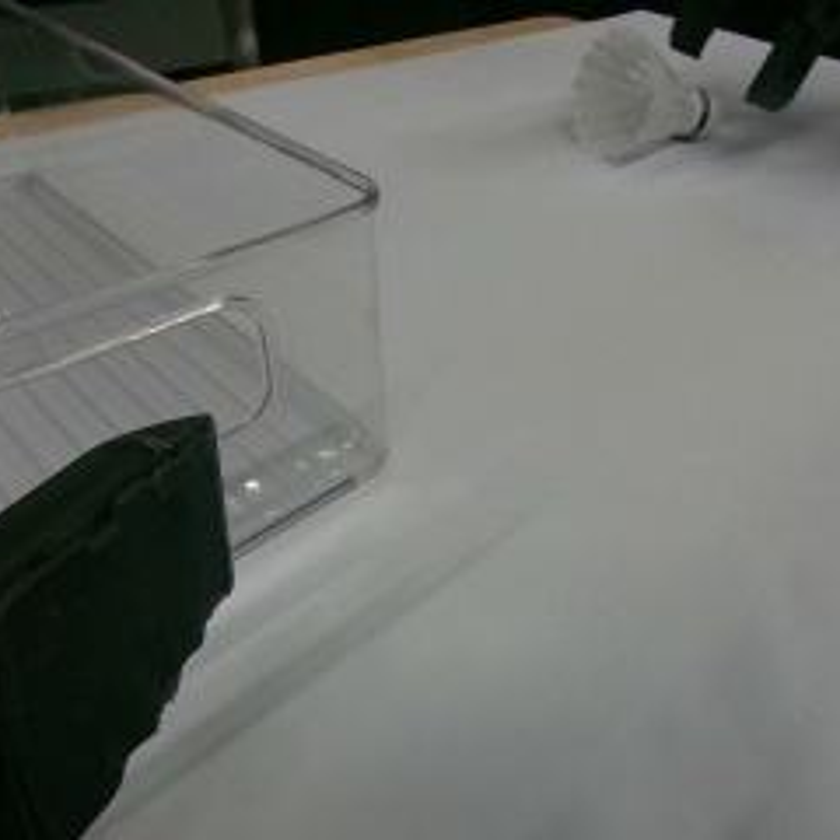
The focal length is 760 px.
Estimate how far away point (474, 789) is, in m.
0.145
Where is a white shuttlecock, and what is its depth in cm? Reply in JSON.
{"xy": [638, 110], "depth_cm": 39.9}
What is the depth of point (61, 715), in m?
0.062
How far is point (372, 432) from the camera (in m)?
0.198
